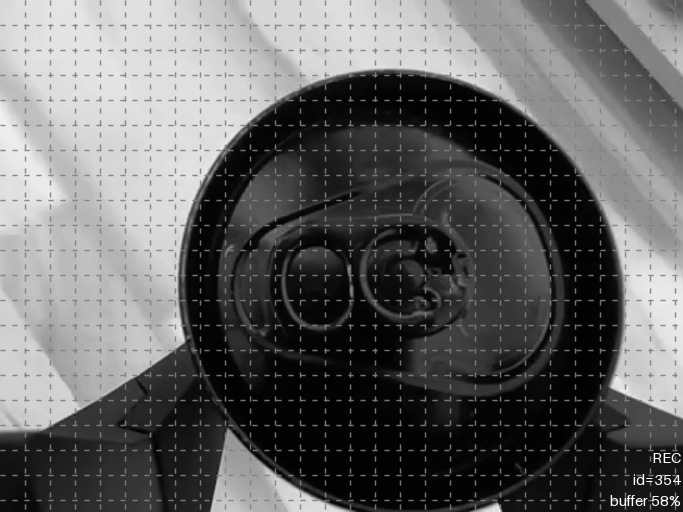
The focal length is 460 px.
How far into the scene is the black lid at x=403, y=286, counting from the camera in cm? 6.3 centimetres
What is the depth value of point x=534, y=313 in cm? 6.5 centimetres
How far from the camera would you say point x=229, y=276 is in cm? 6.4 centimetres
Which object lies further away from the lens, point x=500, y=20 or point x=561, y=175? point x=500, y=20
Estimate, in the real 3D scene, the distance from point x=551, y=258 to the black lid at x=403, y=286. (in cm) 2.1 centimetres
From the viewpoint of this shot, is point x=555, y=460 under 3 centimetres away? no
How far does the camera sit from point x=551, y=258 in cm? 6.6 centimetres
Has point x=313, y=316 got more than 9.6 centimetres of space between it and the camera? no
